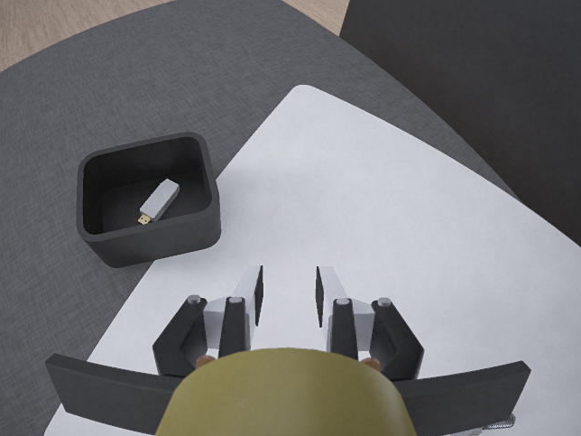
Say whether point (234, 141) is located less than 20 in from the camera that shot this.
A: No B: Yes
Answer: B
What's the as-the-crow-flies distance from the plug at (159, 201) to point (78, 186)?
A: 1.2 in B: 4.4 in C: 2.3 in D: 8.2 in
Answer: C
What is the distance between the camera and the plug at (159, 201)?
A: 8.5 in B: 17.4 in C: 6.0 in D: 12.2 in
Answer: A
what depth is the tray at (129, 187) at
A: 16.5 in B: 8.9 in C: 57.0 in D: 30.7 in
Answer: B
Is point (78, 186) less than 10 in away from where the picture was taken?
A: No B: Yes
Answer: B
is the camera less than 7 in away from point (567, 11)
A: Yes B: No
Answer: B
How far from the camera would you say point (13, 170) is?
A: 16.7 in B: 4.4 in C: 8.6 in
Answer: C
